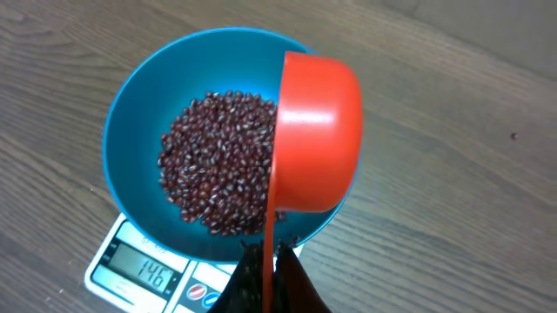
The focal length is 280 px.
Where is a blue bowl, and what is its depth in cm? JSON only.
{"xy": [223, 59], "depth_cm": 23.2}
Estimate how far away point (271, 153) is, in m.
0.231
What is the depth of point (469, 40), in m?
0.357
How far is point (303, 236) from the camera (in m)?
0.172
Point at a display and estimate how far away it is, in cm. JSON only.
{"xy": [130, 261], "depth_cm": 23.2}
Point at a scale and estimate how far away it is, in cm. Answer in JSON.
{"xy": [151, 282], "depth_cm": 22.9}
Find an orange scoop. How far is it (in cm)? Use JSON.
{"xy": [318, 130], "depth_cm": 9.7}
